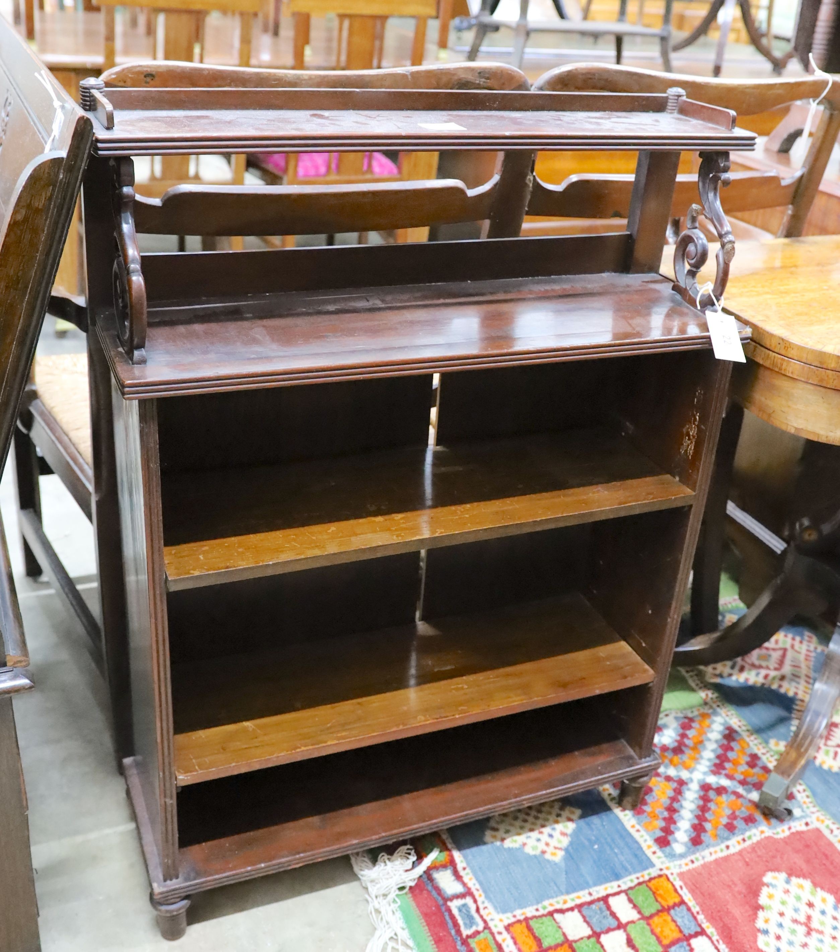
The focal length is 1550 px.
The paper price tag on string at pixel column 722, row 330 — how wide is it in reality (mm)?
35 millimetres, roughly.
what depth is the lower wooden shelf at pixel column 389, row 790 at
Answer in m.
2.090 metres or so.
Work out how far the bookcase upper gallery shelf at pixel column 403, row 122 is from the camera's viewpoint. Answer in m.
It's about 1.772 metres away.
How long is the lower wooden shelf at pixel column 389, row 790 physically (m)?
0.701 metres end to end.
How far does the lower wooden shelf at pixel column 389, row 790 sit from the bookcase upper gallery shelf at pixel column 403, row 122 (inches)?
Somewhere around 35.0 inches.
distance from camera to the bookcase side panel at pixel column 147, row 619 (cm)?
It's about 181.2 centimetres away.
